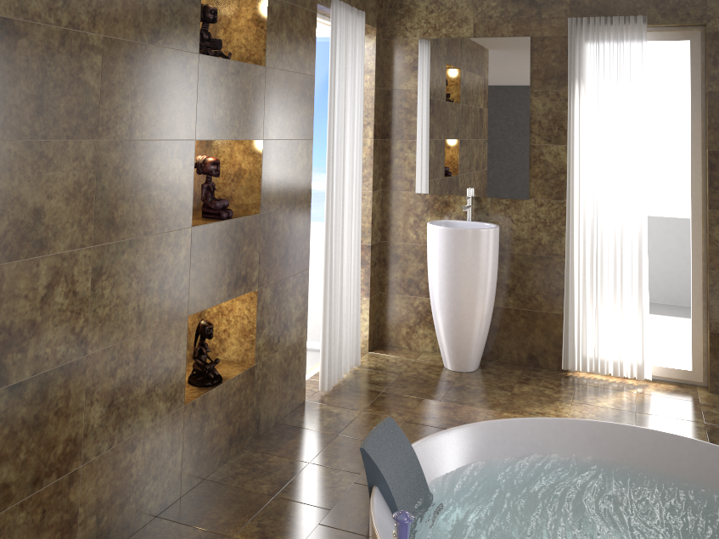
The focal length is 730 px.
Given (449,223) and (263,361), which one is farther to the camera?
(449,223)

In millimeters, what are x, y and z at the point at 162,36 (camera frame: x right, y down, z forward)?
(-755, -868, 2673)

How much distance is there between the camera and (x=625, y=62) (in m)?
4.51

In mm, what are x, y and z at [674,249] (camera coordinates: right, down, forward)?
(2903, -194, 7031)

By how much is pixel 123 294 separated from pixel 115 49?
872 millimetres

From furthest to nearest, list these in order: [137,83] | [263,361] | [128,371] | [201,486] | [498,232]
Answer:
[498,232] > [263,361] > [201,486] > [128,371] > [137,83]

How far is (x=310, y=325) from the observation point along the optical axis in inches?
209

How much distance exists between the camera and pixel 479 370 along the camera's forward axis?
4954 mm

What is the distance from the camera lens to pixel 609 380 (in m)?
4.86

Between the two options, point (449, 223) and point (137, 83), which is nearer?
point (137, 83)

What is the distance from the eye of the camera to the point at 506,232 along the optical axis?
497 centimetres

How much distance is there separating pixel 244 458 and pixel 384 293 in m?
2.00

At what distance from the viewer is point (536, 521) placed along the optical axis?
9.87 ft

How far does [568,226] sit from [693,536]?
2164 millimetres

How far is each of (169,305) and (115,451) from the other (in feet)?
1.73

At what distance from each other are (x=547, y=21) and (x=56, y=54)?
3411mm

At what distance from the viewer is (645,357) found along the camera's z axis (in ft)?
15.8

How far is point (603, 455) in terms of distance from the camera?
11.7ft

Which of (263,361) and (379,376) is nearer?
(263,361)

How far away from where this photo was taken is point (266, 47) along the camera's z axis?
3.44 meters

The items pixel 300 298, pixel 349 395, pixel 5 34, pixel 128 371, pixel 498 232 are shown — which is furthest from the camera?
pixel 498 232

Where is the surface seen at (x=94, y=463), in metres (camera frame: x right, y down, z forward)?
(-0.89, 0.63, 2.70)

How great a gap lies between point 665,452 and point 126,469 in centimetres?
223
